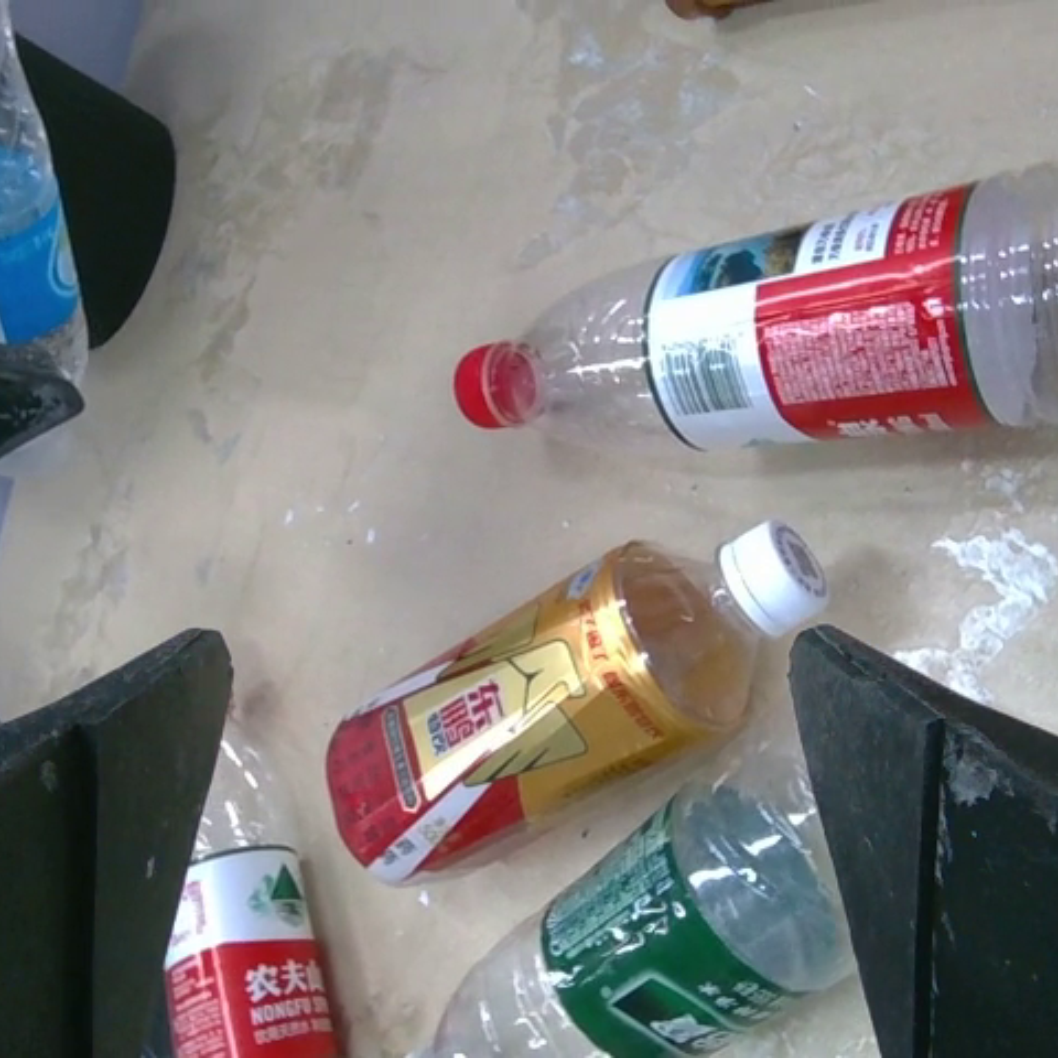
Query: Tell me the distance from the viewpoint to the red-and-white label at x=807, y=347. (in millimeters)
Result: ~248mm
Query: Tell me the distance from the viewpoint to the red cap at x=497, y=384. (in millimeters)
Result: ~349mm
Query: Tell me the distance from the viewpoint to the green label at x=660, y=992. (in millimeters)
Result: ~245mm
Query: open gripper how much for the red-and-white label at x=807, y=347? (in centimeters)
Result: ~5.7cm
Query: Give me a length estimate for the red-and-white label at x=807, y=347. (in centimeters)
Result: ~8.5cm
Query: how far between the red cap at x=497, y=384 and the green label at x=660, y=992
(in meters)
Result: ~0.207m
